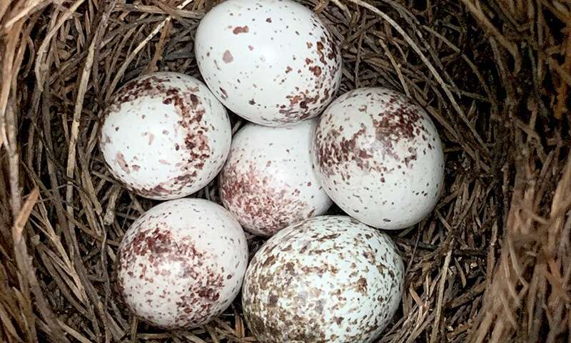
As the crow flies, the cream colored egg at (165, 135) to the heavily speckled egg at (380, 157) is 24 millimetres.
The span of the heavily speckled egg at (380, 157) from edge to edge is 14 millimetres.
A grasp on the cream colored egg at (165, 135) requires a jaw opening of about 15 millimetres.
